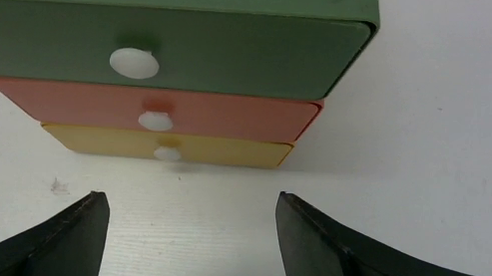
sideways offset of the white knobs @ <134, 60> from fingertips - 2.5 centimetres left
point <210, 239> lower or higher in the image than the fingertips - lower
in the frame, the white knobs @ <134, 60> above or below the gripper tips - above
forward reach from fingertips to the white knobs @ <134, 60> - 6.2 centimetres
